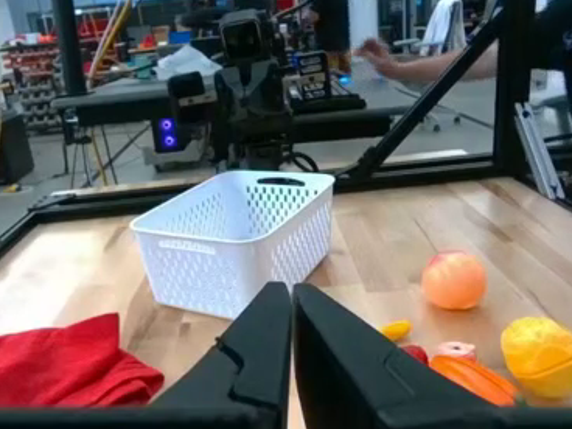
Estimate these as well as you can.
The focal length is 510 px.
How far apart are the spot at pixel (x=106, y=109) and the spot at pixel (x=268, y=64) in real space, point to point? Answer in cm. Leave out the unit.
Answer:
64
Range to the spot at pixel (x=465, y=300)? Answer in cm. Leave out the unit.
Answer:
44
Checking: how far is the spot at pixel (x=106, y=109) from my camera right now? Answer in cm. Leave out the unit.
Answer:
107
